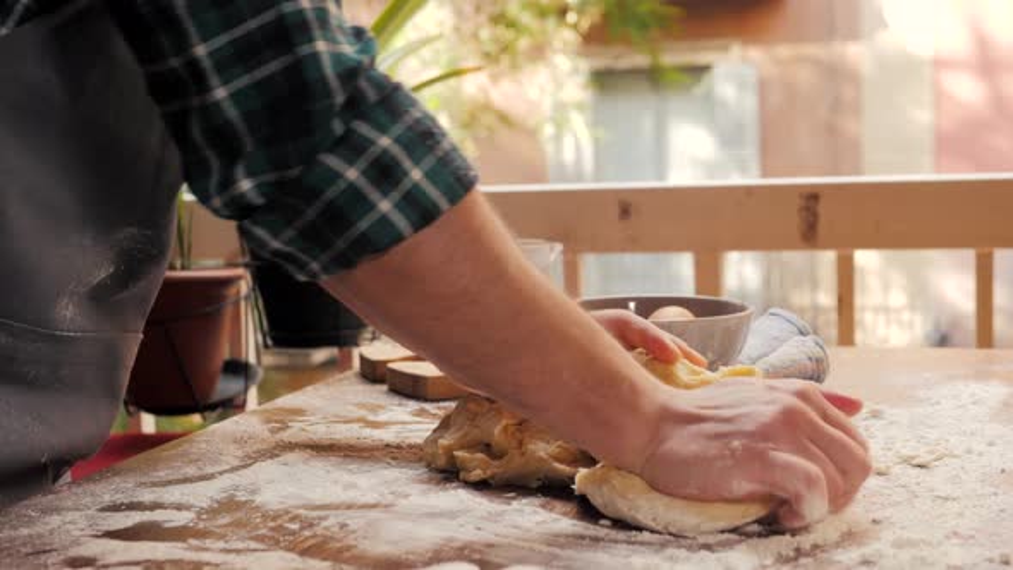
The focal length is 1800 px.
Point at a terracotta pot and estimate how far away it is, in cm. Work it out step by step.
Position in the image: (186, 339)
Opposite edges: (153, 409), (224, 268)
Size in the image = √((224 - 153)² + (409 - 268)²) = 158 px
Physical size ≈ 19.5 cm
Depth = focal length · physical size / size in the image = 1800 · 19.5 / 158 = 222.2 cm
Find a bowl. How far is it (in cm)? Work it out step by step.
Position in the image: (699, 330)
Opposite edges: (582, 299), (746, 335)
Size in the image = √((746 - 582)² + (335 - 299)²) = 168 px
Physical size ≈ 15.8 cm
Depth = focal length · physical size / size in the image = 1800 · 15.8 / 168 = 169.3 cm
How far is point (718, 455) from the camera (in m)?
1.345
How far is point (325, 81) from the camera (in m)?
1.275
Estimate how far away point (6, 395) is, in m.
1.521
